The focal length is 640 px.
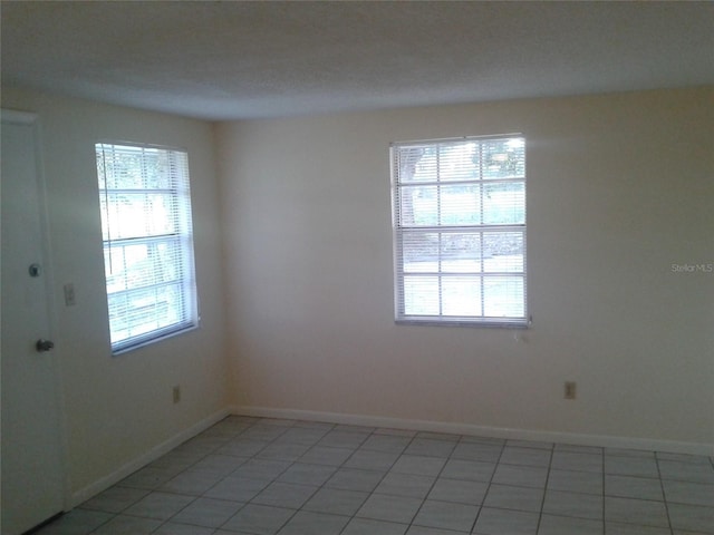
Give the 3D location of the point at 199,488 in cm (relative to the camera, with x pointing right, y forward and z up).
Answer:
(-93, 378, -130)

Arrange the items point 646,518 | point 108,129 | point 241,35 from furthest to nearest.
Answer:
point 108,129 → point 646,518 → point 241,35

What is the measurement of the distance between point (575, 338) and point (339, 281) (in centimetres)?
167

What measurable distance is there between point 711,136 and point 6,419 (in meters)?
4.16

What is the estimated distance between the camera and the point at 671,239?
155 inches

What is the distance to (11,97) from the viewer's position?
3207 mm

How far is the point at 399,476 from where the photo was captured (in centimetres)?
385

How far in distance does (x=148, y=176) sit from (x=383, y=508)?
2519 mm

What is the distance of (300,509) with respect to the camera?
347cm

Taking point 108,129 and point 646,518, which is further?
point 108,129

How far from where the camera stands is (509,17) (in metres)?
2.22

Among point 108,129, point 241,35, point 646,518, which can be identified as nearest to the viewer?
point 241,35

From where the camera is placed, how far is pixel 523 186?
4.22m

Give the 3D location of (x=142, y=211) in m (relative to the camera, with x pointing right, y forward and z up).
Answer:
(-1.38, 4.12, 0.36)

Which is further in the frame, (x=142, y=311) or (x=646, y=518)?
(x=142, y=311)

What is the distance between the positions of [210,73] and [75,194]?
1.17m

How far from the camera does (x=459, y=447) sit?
426cm

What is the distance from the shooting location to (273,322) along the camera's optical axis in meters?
4.93

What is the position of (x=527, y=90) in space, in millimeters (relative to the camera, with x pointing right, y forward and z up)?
(1007, 3814, 1047)

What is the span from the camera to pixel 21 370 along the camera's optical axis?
324 cm

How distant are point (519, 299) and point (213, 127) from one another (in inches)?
101

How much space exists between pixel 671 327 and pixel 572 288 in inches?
24.6
